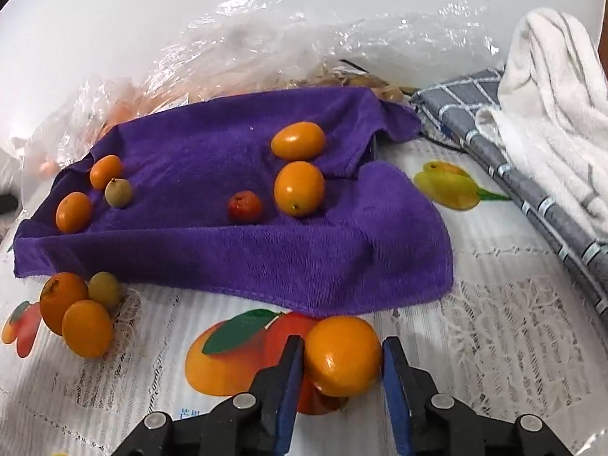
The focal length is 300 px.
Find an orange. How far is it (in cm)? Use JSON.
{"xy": [343, 354], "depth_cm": 10.4}
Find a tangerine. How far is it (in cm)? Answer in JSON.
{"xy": [90, 332], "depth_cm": 12.0}
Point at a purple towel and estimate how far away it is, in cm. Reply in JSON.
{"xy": [375, 247], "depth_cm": 13.0}
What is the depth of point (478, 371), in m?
0.12
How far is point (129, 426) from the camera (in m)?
0.11
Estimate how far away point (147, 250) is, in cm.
14.0
